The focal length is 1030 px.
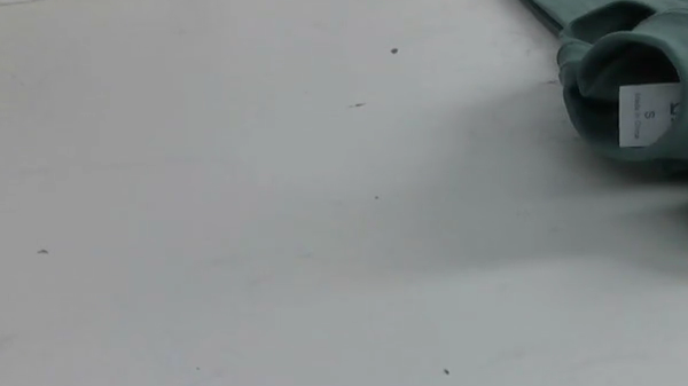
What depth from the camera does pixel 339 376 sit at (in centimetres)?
30.6

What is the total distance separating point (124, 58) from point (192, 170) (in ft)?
0.322

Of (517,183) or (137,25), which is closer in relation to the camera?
(517,183)

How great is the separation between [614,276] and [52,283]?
185 millimetres

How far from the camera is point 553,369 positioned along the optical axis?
30.7cm

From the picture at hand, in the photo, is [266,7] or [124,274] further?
[266,7]

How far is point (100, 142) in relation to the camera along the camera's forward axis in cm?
41.2

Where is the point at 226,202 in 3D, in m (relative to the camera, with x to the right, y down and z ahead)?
(-0.043, 0.003, 0.378)

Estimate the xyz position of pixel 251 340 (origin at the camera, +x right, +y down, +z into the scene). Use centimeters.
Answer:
(-2.9, 4.6, 31.9)

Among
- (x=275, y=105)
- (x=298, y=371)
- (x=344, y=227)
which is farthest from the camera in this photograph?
(x=275, y=105)

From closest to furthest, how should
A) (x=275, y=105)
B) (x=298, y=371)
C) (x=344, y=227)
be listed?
(x=298, y=371)
(x=344, y=227)
(x=275, y=105)

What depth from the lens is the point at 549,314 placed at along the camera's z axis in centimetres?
32.6

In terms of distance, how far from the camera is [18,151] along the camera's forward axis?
1.342ft

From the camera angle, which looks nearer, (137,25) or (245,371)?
(245,371)

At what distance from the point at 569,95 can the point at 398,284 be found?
9.7 cm

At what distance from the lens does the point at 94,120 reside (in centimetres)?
42.7

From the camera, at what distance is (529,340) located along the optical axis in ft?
1.040

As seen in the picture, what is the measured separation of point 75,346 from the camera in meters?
0.318

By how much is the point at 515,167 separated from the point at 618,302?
0.079m

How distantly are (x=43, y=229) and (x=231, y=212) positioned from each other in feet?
0.222

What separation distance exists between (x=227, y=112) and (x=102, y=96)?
57mm

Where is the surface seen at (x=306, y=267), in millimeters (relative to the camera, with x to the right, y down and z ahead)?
(-13, 25, 347)

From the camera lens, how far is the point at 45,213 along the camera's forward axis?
374 millimetres
